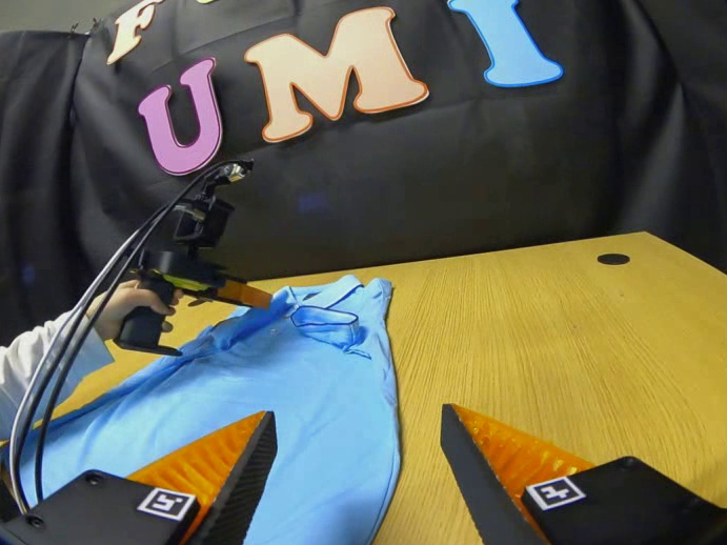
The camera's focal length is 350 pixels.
What's the camera depth reading for the spot at [395, 277] in cm? A rough figure will do. Answer: 62 centimeters
Which is closer to the camera if you compare the wooden table located at [607, 345] and the spot at [162, 184]? Answer: The wooden table located at [607, 345]
How far into the scene is the spot at [188, 73], counting from the camera in cm? A rough figure will do. Answer: 62 centimeters
